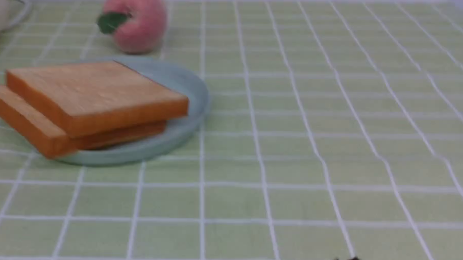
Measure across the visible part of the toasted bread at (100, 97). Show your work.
Physical span ≈ 12.4 cm
Opposite edges: (30, 104), (176, 91)
Apparent span = sqrt((176 - 30)^2 + (104 - 91)^2) = 147 px
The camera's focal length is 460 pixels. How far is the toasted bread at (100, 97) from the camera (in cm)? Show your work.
Depth = focal length * physical span / apparent span = 460 * 12.4 / 147 = 38.8 cm
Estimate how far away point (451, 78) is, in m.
0.492
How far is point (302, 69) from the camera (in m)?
0.517
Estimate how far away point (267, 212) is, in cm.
33.1
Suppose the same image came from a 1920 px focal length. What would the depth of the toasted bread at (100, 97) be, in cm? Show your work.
Depth = focal length * physical span / apparent span = 1920 * 12.4 / 147 = 162.0 cm
